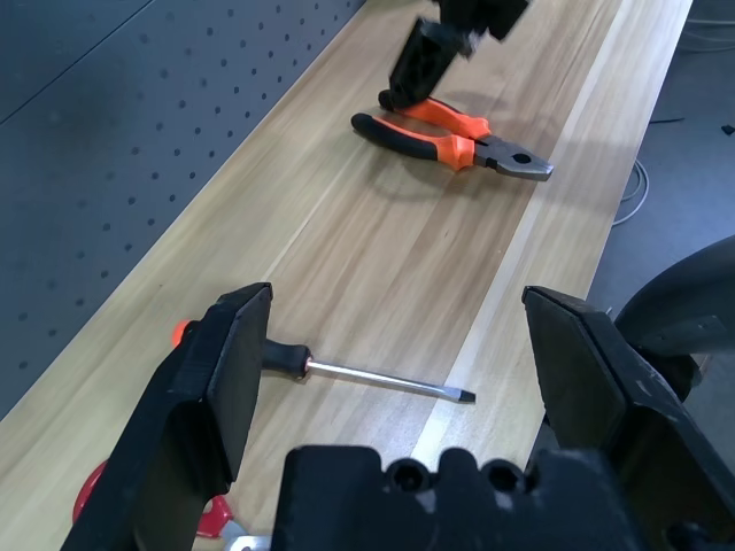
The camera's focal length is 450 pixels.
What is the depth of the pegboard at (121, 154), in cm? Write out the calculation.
Actual size ≈ 12.6 cm
Endpoints: (34, 79), (183, 208)
Size in the image = √((183 − 34)² + (208 − 79)²) = 197 px
Distance from the camera = focal length × actual size ÷ size in the image = 450 × 12.6 ÷ 197 = 28.8 cm
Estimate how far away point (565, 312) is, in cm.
10.2
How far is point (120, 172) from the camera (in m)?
0.29
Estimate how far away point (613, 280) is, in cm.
90.2
